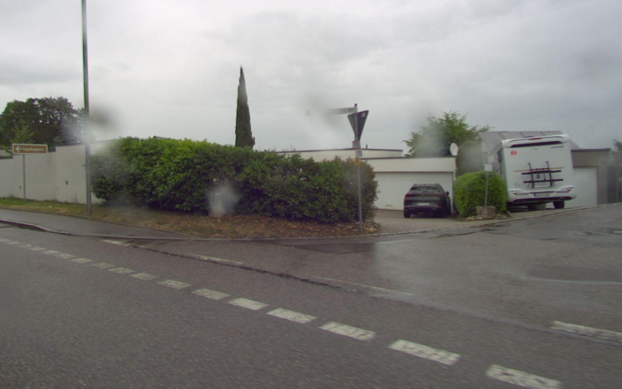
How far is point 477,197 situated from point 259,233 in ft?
27.2

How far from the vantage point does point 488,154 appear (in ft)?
79.9

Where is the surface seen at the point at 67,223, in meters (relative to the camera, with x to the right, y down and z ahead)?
(-7.43, 0.87, 12.62)

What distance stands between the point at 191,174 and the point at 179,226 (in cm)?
141

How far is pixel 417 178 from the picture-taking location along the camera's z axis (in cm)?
2420

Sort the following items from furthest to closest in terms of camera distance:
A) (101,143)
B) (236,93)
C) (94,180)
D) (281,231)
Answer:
(236,93) → (101,143) → (94,180) → (281,231)

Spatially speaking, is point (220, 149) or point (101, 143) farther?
point (101, 143)

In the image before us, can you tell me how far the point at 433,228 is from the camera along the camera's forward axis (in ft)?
37.9

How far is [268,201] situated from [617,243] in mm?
7108

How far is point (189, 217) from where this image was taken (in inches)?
456

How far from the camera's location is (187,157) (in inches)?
451

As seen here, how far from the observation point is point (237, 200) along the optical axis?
11355 millimetres

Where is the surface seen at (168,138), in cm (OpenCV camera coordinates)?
(-463, -178, 1366)

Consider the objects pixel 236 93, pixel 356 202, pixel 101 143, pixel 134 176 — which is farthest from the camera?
pixel 236 93

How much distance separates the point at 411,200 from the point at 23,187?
1966cm

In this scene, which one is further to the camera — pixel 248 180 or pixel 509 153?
pixel 509 153

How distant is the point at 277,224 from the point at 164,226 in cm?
296

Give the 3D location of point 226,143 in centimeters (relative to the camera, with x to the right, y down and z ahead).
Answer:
(-242, -140, 1214)

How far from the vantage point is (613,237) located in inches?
378

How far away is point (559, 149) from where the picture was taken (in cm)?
1746

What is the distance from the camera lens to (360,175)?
11.3 m

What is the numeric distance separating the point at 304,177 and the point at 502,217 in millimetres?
6774

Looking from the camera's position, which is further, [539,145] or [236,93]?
[236,93]
